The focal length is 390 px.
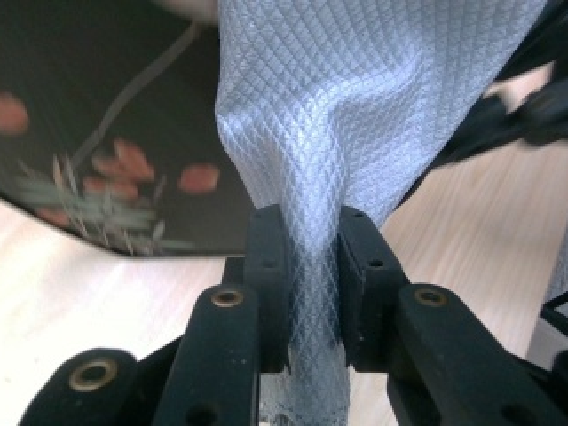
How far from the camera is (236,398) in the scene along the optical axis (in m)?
0.049

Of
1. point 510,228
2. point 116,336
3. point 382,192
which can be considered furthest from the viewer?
point 510,228

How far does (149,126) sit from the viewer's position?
4.97 inches

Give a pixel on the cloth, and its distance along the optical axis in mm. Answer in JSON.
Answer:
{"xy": [336, 134], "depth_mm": 86}

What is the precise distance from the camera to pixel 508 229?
0.864ft

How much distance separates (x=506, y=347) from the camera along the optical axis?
0.235 m

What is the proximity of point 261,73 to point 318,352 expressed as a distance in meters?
0.061

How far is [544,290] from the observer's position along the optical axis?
0.252 m

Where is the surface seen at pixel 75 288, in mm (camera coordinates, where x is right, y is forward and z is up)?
(-116, 208, -42)

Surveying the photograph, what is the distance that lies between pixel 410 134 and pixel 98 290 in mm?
186

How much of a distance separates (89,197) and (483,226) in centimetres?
23.8

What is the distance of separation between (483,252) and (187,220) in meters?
0.191

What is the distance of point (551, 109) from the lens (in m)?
0.124

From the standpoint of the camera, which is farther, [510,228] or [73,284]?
[510,228]

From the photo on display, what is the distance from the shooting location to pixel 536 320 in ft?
0.801

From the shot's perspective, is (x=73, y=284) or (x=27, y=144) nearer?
(x=27, y=144)

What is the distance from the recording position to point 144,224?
0.181 m

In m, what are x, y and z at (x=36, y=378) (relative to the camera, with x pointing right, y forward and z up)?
(-0.127, 0.191, -0.085)
